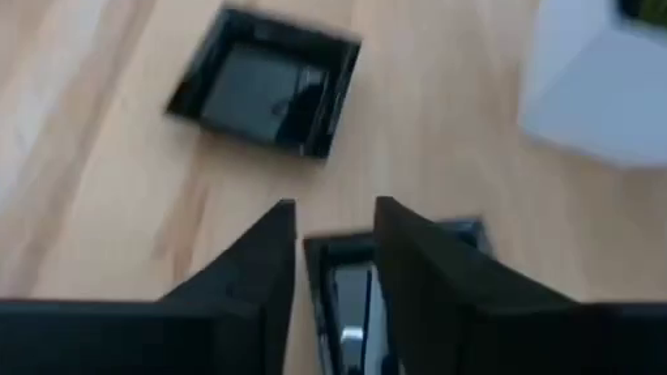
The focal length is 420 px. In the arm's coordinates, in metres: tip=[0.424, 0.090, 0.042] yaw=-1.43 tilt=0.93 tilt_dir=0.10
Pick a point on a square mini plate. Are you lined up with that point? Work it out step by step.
Square mini plate: pixel (264, 86)
Spot straight below the gripper: (315, 260)
Gap right in the picture ~ -0.020 m
Gap up in the picture ~ 0.068 m
Picture right, in the arm's axes = (cos(yaw), sin(yaw)) = (cos(-1.43), sin(-1.43)) = (0.140, -0.990)
Picture up, in the arm's axes = (-sin(yaw), cos(yaw)) = (0.990, 0.140)
Move = gap right * picture right + gap up * picture up = -0.020 * (0.140, -0.990) + 0.068 * (0.990, 0.140) = (0.065, 0.029) m
New position = tip + move = (0.424, 0.090) + (0.065, 0.029) = (0.489, 0.119) m
Length of the move = sqrt(0.065**2 + 0.029**2) = 0.071 m
Lined up (within 0.02 m)? 0.071 >= 0.02, so no
